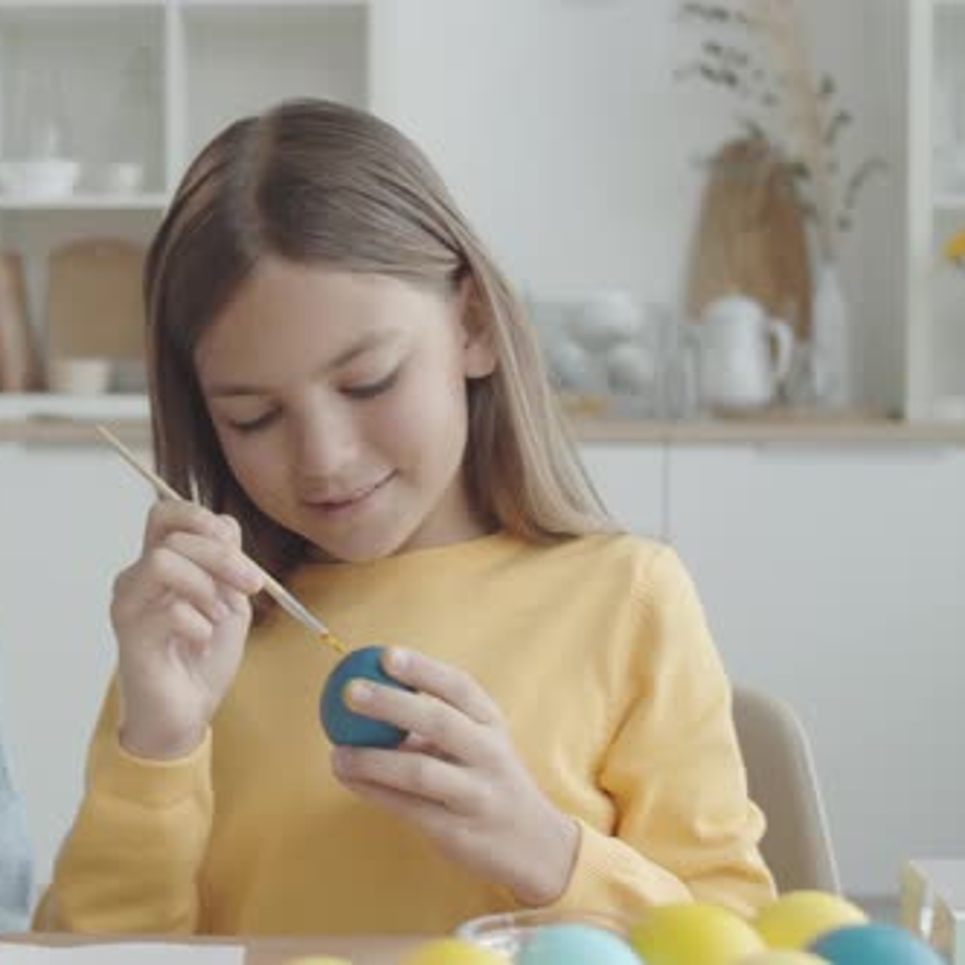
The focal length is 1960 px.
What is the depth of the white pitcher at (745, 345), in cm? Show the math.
Opposite edges: (744, 295), (744, 412)
Actual size ≈ 23.6 cm
Apparent size = 412 - 295 = 117 px
Distance = focal length · actual size / apparent size = 1960 · 23.6 / 117 = 395.4 cm
